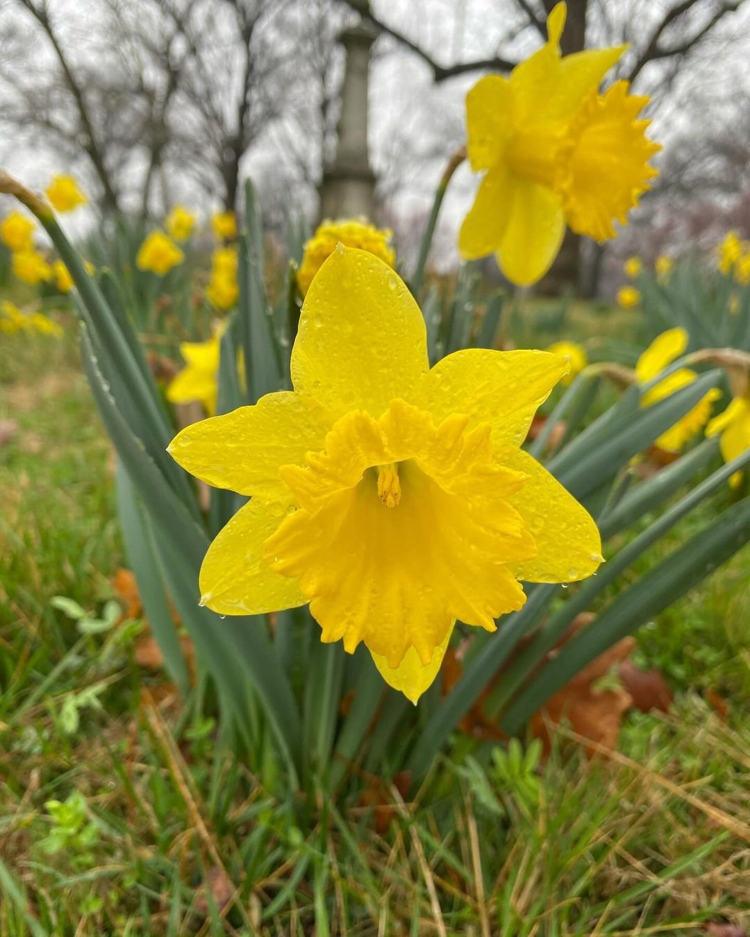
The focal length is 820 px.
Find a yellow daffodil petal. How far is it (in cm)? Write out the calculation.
Location: (359, 336)
Edge pixels: (359, 250), (359, 407)
Span in pixels = 407 - 250 = 157 px
Real span ≈ 3.8 cm
Depth = focal length * real span / span in pixels = 820 * 3.8 / 157 = 19.8 cm
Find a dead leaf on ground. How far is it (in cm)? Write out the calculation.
Location: (588, 702)
Edge pixels: (544, 747), (635, 640)
Span in pixels = sqrt((635 - 544)^2 + (747 - 640)^2) = 140 px
Real span ≈ 5.7 cm
Depth = focal length * real span / span in pixels = 820 * 5.7 / 140 = 33.4 cm
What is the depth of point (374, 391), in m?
0.203
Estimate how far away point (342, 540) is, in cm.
20.8
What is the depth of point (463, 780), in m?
0.297
